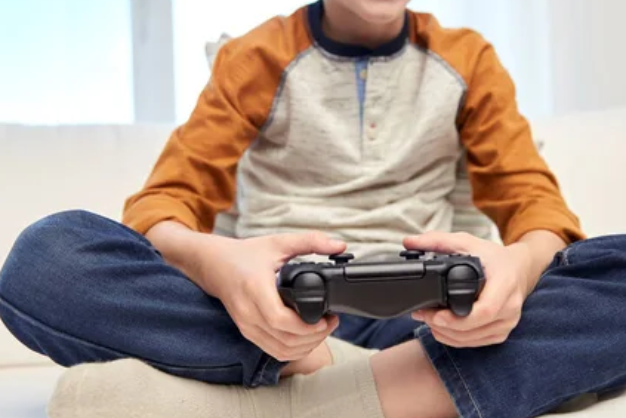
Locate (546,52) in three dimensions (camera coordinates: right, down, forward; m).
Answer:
(0.54, -0.36, 2.15)

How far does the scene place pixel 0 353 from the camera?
1.23 metres

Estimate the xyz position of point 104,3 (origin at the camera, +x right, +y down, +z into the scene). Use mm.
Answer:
(-423, -416, 1910)

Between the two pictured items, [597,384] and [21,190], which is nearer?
[597,384]

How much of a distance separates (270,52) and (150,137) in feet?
1.25

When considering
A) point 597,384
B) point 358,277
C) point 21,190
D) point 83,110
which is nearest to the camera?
point 358,277

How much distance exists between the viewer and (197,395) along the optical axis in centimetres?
76

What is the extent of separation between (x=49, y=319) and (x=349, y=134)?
0.43m

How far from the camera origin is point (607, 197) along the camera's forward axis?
58.2 inches

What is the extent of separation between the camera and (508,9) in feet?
7.06

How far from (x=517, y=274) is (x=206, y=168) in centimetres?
41

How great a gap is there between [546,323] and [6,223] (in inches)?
30.8

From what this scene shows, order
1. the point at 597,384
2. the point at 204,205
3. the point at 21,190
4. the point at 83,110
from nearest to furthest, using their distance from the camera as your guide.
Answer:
the point at 597,384, the point at 204,205, the point at 21,190, the point at 83,110

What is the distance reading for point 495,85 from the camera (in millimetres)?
1084

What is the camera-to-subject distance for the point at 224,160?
1.03 m

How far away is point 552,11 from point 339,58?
48.3 inches

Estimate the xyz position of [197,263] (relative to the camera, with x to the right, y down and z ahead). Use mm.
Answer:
(-102, 48, 834)

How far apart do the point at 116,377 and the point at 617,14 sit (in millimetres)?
1775

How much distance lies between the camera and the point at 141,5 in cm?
202

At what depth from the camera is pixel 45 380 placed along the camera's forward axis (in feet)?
3.59

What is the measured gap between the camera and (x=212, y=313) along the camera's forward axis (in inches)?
31.0

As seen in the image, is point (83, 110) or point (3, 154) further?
point (83, 110)

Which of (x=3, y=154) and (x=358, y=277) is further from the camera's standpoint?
(x=3, y=154)
